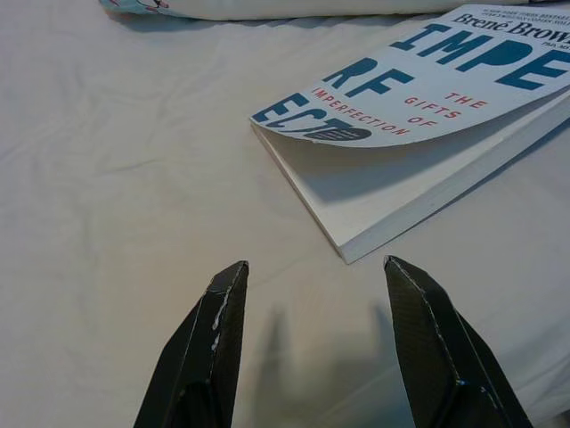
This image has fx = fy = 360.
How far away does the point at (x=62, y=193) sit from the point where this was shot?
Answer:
Approx. 0.279 metres
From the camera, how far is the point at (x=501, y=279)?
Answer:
Approx. 0.163 metres
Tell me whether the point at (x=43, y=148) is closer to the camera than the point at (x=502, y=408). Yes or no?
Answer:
No
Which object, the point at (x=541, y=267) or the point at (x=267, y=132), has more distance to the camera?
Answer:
The point at (x=267, y=132)
